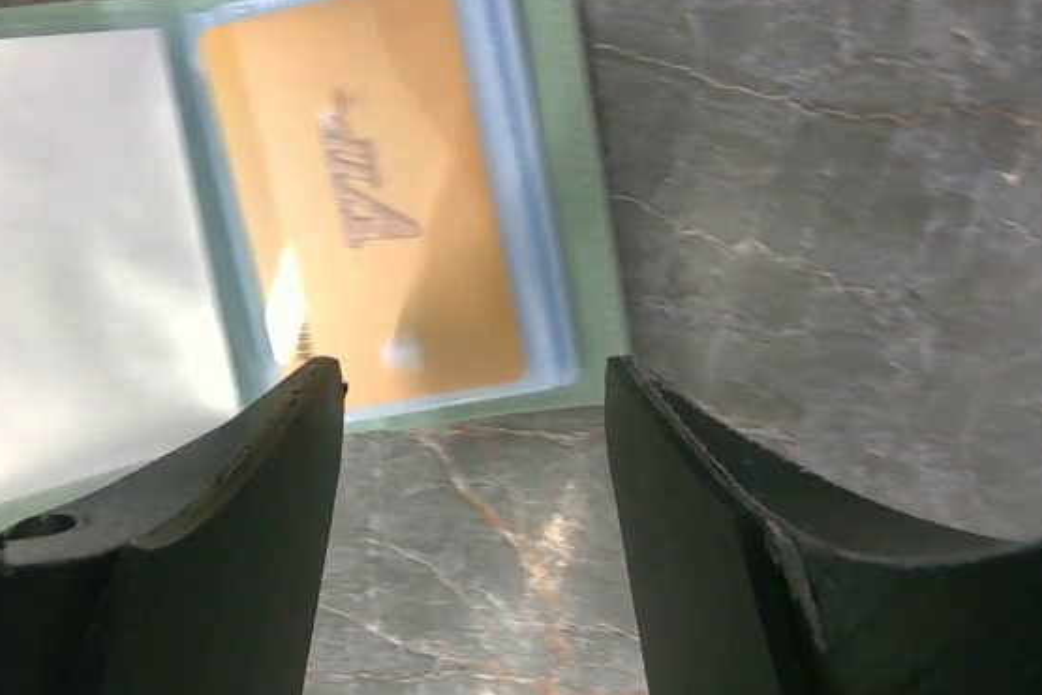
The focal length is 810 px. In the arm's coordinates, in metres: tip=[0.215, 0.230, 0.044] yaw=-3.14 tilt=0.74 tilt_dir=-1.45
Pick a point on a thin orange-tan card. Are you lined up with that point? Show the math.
Thin orange-tan card: pixel (337, 72)
Going straight down, the gripper lands at: (488, 340)
Offset right in the picture ~ -0.032 m
Offset up in the picture ~ 0.057 m
Picture right, in the arm's axes = (cos(yaw), sin(yaw)) = (cos(-3.14), sin(-3.14)) = (-1.000, -0.002)
Picture up, in the arm's axes = (-sin(yaw), cos(yaw)) = (0.002, -1.000)
Move = offset right * picture right + offset up * picture up = -0.032 * (-1.000, -0.002) + 0.057 * (0.002, -1.000) = (0.032, -0.057) m
Goal = tip + move = (0.215, 0.230) + (0.032, -0.057) = (0.247, 0.173) m
Length of the move = sqrt(0.032**2 + (-0.057)**2) = 0.065 m
Lined up (within 0.02 m)? 0.065 >= 0.02, so no
